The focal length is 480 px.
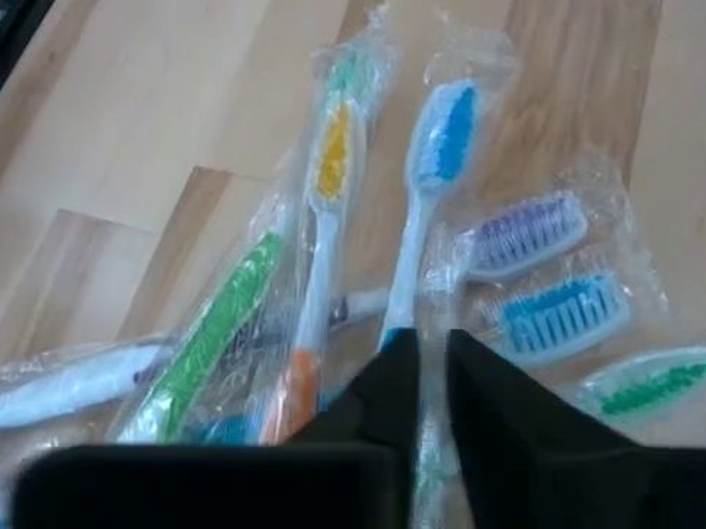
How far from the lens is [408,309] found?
0.114 metres

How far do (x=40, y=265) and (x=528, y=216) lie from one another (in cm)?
15.5

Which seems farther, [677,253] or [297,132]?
[297,132]

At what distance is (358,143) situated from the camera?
12.9 centimetres

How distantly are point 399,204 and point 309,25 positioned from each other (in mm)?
80

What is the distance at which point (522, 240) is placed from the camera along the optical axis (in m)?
0.113

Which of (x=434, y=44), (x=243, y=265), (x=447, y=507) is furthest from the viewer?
(x=434, y=44)

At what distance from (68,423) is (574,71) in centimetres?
18.3

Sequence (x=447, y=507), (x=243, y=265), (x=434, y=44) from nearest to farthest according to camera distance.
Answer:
(x=447, y=507) → (x=243, y=265) → (x=434, y=44)

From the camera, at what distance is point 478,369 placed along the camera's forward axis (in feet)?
0.267

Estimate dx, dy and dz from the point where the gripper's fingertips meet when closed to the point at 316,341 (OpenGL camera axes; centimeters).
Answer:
(-2.7, 0.0, -1.0)

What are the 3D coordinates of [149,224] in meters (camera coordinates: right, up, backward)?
(-0.066, 0.013, -0.160)

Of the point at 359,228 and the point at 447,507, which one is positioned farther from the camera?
the point at 359,228

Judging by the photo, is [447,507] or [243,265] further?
[243,265]

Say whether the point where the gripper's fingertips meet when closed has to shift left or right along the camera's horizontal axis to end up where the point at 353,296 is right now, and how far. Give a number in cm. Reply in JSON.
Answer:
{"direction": "left", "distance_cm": 1.8}

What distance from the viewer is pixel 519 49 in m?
0.148

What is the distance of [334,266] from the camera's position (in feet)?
0.409

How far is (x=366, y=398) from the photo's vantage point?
71mm

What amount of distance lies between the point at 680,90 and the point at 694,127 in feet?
0.042

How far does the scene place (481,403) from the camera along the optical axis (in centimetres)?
7.4

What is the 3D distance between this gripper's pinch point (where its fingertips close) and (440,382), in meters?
0.009

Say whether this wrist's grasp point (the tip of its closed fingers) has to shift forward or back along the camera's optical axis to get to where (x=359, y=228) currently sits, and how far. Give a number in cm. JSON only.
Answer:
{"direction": "forward", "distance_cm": 3.3}

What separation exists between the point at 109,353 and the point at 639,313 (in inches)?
5.85

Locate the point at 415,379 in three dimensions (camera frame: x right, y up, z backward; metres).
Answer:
(0.011, -0.019, -0.079)

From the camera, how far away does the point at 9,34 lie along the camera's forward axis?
0.208 meters

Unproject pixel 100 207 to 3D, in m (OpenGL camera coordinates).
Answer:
(-0.085, 0.019, -0.167)

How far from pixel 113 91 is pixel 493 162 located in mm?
141
